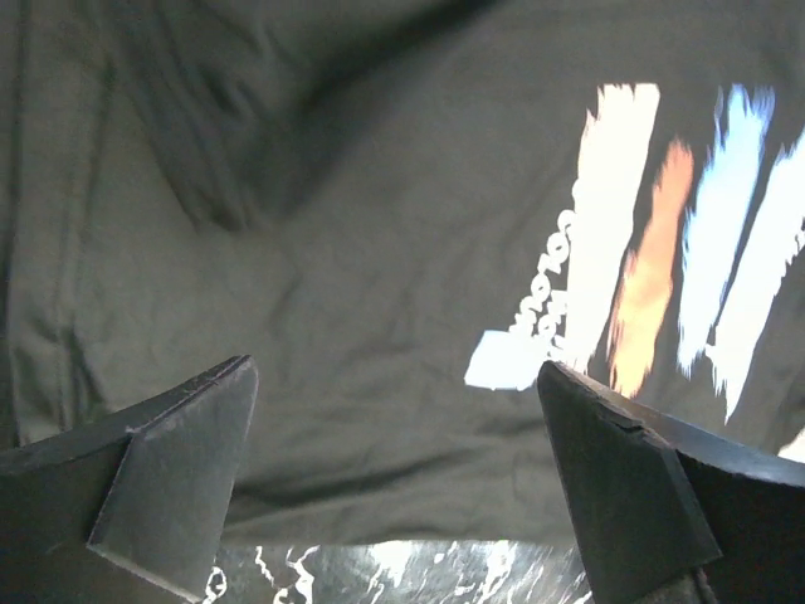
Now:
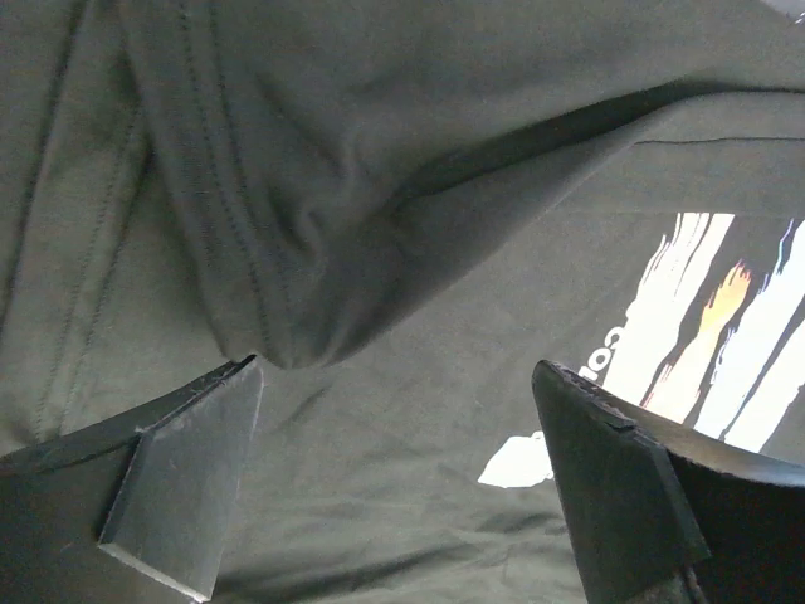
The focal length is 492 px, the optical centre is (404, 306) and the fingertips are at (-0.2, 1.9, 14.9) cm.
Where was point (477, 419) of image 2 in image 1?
[449, 312]
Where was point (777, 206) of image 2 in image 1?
[697, 74]
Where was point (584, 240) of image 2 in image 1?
[509, 120]
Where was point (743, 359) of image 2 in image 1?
[712, 245]
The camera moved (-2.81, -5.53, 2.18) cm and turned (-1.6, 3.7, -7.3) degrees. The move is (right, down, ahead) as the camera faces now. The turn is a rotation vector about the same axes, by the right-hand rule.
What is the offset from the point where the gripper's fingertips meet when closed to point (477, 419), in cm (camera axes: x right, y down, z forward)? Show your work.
In image 1: (449, 312)
Lens distortion: small
Without the rotation = (449, 312) rotated by (1.6, -3.7, 7.3) degrees = (417, 302)
Parallax in y = 302 - 419 = -117 px
Pixels from centre = 302 - 306 = -4 px
Depth = (focal length * move down - pixels from centre * move ahead) / parallax = (492 * (-5.53) - (-4) * 2.18) / (-117) = (-2720.76 - (-8.72)) / (-117) = -2712.04 / (-117) = 23.2 cm
Right of the camera = (x - centre x) * depth / focal length = (477 - 404) * 23.2 / 492 = 3.4 cm
Down from the camera = (y - centre y) * depth / focal length = (419 - 306) * 23.2 / 492 = 5.3 cm
From the fingertips = (right, down, depth) - fingertips = (3.4, 5.3, 23.2) - (-0.2, 1.9, 14.9) = (3.6, 3.4, 8.3) cm
Is that point where the fingertips would close? no
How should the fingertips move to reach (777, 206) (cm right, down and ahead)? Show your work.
In image 1: (697, 74)
Lens distortion: small
Without the rotation = (697, 74) rotated by (1.6, -3.7, 7.3) degrees = (686, 102)
Parallax in y = 102 - 206 = -104 px
Pixels from centre = 102 - 306 = -204 px
Depth = (focal length * move down - pixels from centre * move ahead) / parallax = (492 * (-5.53) - (-204) * 2.18) / (-104) = (-2720.76 - (-444.72)) / (-104) = -2276.04 / (-104) = 21.9 cm
Right of the camera: about 16.9 cm
Down from the camera: about -4.5 cm
From the fingertips = (right, down, depth) - fingertips = (16.9, -4.5, 21.9) - (-0.2, 1.9, 14.9) = (17.1, -6.4, 7.0) cm
Is that point where the fingertips would close? no
